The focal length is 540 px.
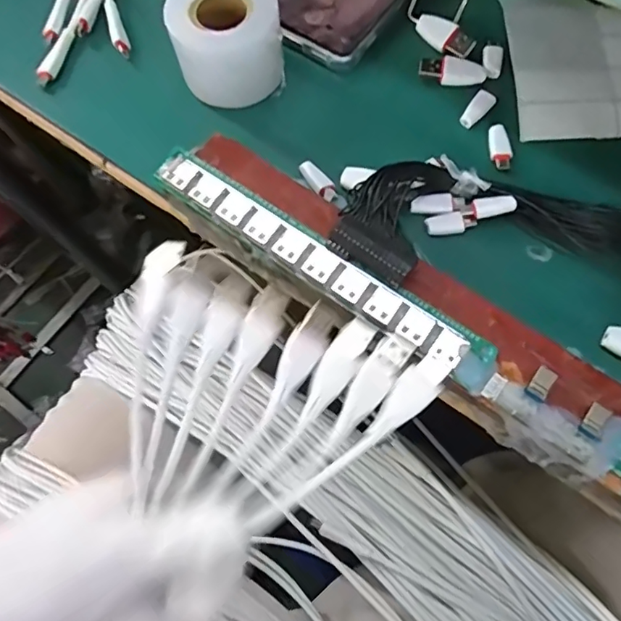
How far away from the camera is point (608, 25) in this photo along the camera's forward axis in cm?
30.5

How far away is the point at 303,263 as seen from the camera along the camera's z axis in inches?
9.51

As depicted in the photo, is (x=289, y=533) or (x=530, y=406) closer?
(x=530, y=406)

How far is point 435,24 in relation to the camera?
0.313 metres

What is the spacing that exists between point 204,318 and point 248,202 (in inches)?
2.40

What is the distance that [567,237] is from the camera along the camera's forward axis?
0.254 m

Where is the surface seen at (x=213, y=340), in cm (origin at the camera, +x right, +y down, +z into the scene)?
(-4.2, 1.3, 23.3)

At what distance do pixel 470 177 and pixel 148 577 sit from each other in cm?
22.6

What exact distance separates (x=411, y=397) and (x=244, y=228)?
0.355ft

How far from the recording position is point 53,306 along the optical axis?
118.9 cm

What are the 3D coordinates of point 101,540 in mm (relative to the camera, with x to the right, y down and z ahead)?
(-76, 83, 197)

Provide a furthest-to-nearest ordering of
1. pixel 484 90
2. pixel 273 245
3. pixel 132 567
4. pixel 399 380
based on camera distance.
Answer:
pixel 484 90, pixel 273 245, pixel 399 380, pixel 132 567

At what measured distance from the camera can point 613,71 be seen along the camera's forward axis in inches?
11.77

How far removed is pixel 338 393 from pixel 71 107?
23.8cm

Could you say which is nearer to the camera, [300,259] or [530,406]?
[530,406]

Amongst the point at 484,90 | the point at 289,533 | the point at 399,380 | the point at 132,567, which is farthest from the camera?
the point at 289,533

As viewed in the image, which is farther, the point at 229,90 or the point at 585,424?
the point at 229,90

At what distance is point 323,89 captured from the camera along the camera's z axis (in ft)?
1.006

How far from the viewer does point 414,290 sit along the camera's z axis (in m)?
0.242

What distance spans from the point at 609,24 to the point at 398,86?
12.7cm

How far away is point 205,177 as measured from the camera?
26.1 cm

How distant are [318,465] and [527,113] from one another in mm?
218

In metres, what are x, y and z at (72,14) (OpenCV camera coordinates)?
(-0.144, -0.179, 0.330)
